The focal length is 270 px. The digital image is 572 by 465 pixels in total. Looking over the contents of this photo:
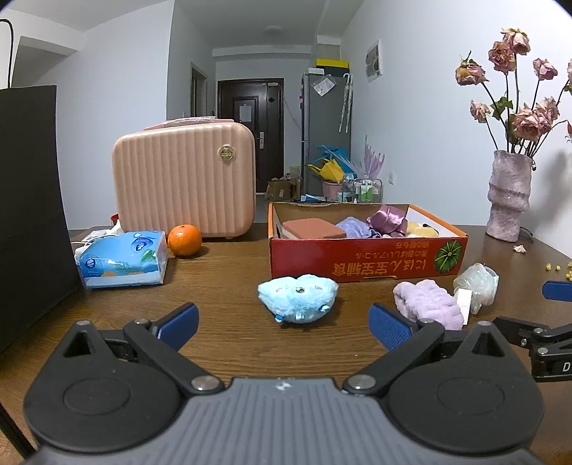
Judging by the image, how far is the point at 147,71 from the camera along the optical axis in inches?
81.92

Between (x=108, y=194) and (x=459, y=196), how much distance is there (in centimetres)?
316.7

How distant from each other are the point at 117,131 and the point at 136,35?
1117mm

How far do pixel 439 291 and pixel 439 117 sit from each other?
128.5 centimetres

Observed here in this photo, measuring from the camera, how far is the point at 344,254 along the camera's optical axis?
359 millimetres

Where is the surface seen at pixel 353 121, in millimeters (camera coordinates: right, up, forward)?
(760, 1308, 2698)

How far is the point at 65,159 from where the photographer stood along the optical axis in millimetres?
2299

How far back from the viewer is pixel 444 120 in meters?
1.09

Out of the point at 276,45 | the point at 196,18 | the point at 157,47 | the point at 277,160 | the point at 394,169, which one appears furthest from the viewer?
the point at 277,160

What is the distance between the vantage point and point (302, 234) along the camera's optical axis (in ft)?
1.30

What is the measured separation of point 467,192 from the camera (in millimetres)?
986

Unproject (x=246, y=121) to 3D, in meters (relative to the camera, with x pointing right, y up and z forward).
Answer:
(-0.663, 2.070, 4.336)

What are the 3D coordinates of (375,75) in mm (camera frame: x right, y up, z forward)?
(775, 1407, 1889)

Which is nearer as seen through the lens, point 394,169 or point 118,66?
point 394,169

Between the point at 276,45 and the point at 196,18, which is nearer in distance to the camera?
the point at 196,18

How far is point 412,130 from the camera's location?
56.89 inches

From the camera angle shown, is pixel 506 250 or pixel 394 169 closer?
pixel 506 250

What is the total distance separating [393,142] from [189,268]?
180.0cm

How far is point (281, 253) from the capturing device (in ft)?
1.17

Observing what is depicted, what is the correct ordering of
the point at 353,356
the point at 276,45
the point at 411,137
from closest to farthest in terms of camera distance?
the point at 353,356
the point at 411,137
the point at 276,45

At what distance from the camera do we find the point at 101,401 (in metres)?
0.04

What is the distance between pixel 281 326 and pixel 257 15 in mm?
3687

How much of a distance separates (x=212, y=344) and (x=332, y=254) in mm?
194
